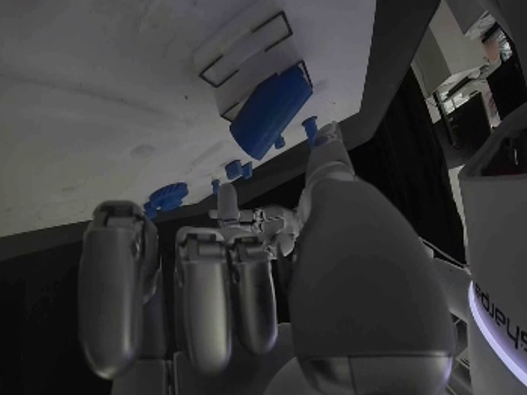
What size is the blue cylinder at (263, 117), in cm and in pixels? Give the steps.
True size ≈ 6.0 cm
Edges: (241, 147), (301, 68)
Size in the image = √((301 - 241)² + (147 - 68)²) = 99 px
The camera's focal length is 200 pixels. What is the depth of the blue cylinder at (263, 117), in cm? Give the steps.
Distance = focal length · true size / size in the image = 200 · 6.0 / 99 = 12.1 cm
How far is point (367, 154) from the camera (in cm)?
126.7
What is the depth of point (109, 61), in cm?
7.1
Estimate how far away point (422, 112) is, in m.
1.14
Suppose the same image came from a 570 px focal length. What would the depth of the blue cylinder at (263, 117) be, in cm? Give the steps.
Distance = focal length · true size / size in the image = 570 · 6.0 / 99 = 34.5 cm
